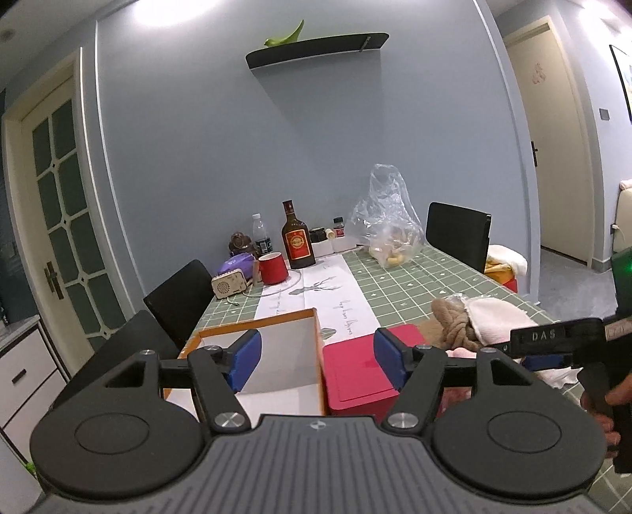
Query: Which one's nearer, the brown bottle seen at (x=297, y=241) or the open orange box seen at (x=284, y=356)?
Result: open orange box
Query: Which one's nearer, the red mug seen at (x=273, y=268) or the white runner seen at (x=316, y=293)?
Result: white runner
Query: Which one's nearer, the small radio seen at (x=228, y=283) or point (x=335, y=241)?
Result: small radio seen at (x=228, y=283)
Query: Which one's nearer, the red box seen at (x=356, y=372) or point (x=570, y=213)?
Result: red box seen at (x=356, y=372)
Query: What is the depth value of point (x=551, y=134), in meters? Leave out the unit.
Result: 1.845
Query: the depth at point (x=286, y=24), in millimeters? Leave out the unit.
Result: 980
